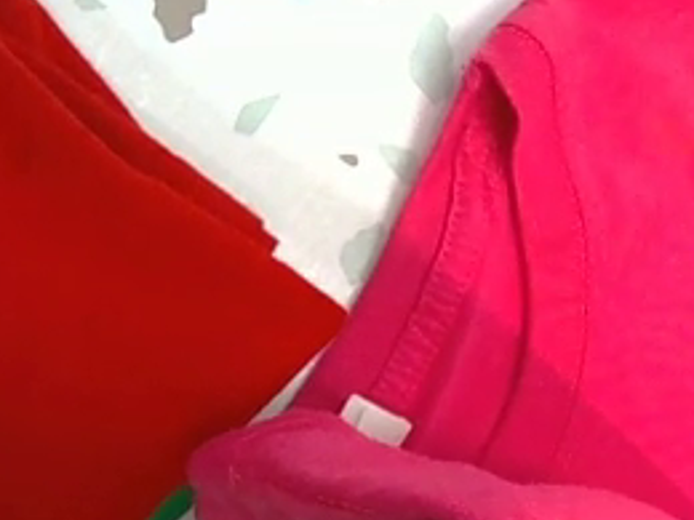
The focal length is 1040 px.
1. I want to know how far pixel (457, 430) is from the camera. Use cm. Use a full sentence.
The estimated depth of pixel (457, 430) from the camera is 28.0 centimeters.
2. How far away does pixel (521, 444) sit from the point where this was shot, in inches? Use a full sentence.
Pixel (521, 444) is at a depth of 11.3 inches.
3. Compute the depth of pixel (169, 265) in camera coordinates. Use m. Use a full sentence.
Pixel (169, 265) is at a depth of 0.220 meters.
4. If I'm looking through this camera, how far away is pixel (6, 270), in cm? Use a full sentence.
Pixel (6, 270) is at a depth of 21.3 centimeters.
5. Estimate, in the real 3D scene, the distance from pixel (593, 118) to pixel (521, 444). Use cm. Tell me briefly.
Straight-line distance, pixel (593, 118) to pixel (521, 444): 9.3 centimeters.
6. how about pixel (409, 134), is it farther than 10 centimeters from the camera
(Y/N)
Y.
